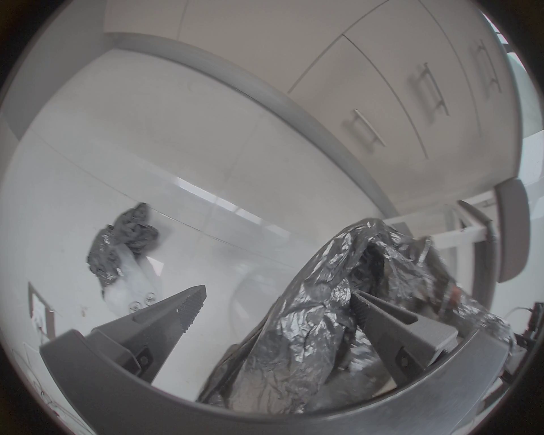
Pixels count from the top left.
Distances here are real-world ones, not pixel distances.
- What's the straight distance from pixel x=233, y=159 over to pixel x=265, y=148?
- ~4.4 inches.
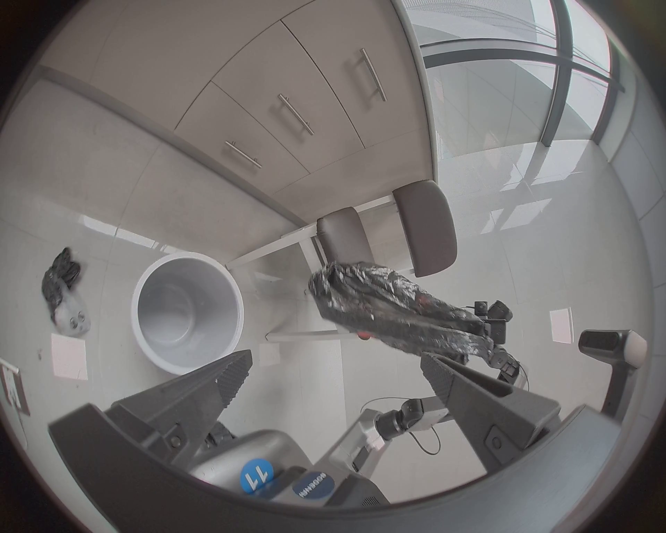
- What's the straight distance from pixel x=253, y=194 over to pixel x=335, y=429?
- ~58.9 inches.
